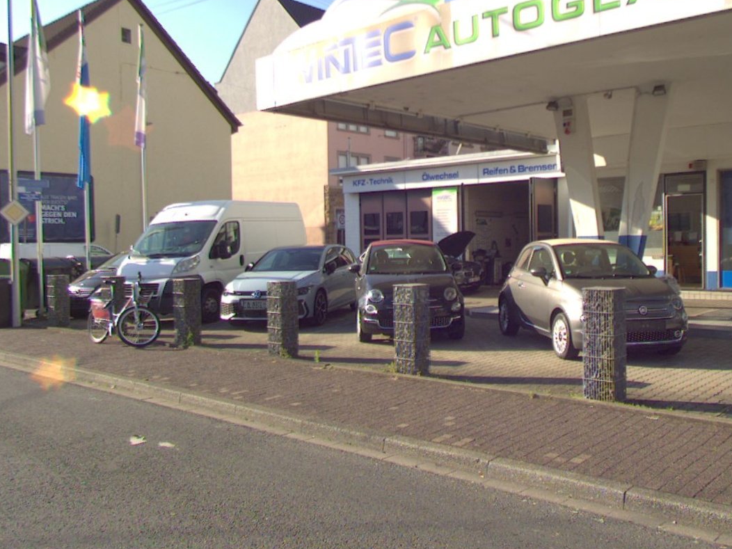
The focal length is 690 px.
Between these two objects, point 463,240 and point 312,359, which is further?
point 463,240

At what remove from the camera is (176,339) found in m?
11.1

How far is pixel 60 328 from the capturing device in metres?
14.4

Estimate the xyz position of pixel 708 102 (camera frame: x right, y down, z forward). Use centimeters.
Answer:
(650, -315, 1259)

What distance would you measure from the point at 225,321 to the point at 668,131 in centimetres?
817

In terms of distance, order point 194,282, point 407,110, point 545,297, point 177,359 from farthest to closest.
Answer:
point 407,110 → point 194,282 → point 177,359 → point 545,297

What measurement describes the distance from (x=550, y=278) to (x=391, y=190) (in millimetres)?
14812

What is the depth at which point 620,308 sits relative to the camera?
19.6ft

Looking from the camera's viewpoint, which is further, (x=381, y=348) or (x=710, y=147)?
(x=710, y=147)

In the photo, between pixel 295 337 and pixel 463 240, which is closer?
pixel 295 337

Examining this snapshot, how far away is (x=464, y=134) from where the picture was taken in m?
15.2

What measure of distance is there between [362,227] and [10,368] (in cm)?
1563

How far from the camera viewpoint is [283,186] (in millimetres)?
43933

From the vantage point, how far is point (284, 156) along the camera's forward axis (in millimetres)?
43754

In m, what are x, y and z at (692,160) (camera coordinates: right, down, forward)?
(7.83, -2.65, 16.00)

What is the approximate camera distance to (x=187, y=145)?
34630 millimetres

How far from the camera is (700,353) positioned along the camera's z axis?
876cm

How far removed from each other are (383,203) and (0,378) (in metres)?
16.0

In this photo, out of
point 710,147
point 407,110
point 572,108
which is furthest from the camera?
point 710,147

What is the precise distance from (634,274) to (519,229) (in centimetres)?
1661

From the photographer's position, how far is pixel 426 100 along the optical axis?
12284 mm

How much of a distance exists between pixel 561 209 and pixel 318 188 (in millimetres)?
24013

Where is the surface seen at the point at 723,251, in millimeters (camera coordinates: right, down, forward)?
(8489, -522, 15882)
